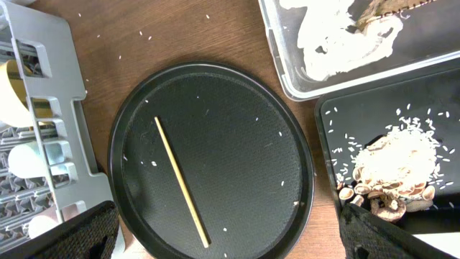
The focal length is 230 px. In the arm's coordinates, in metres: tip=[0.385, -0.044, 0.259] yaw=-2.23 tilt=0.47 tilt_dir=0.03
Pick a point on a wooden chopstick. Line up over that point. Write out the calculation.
Wooden chopstick: pixel (198, 226)
Going straight down, the gripper lands at: (284, 141)
Gap right in the image ≈ -0.141 m
Gap up in the image ≈ -0.155 m
Image right, in the arm's axes = (cos(yaw), sin(yaw)) = (cos(-2.23), sin(-2.23)) = (-0.612, -0.790)
Image up, in the arm's axes = (-sin(yaw), cos(yaw)) = (0.790, -0.612)
Move = gap right × image right + gap up × image up = -0.141 × (-0.612, -0.790) + (-0.155) × (0.790, -0.612) = (-0.036, 0.206) m
Target = tip + move = (0.385, -0.044) + (-0.036, 0.206) = (0.349, 0.162) m
Length of the move = √((-0.036)² + 0.206²) = 0.209 m
Lined up already (within 0.02 m)? 0.209 ≥ 0.02, so no
